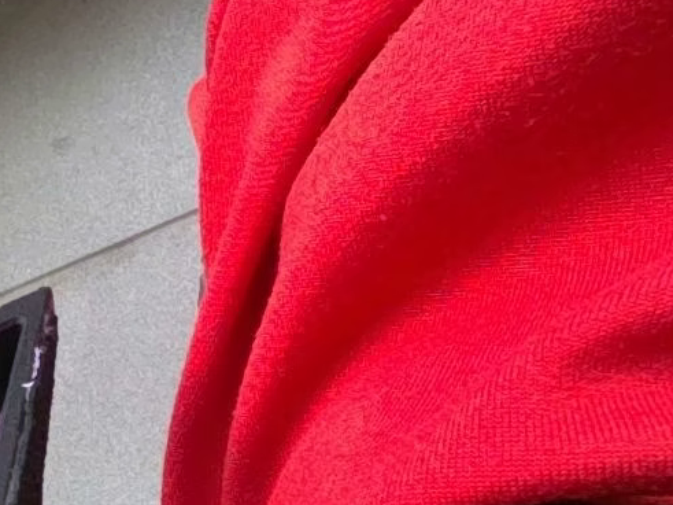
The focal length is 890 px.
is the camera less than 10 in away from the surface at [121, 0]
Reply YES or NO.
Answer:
NO
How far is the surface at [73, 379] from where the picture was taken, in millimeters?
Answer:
623
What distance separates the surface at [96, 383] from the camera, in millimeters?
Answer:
618
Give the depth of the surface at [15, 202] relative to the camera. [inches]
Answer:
24.8
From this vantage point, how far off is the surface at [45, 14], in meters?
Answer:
0.616
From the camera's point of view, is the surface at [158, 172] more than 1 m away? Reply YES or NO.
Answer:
NO
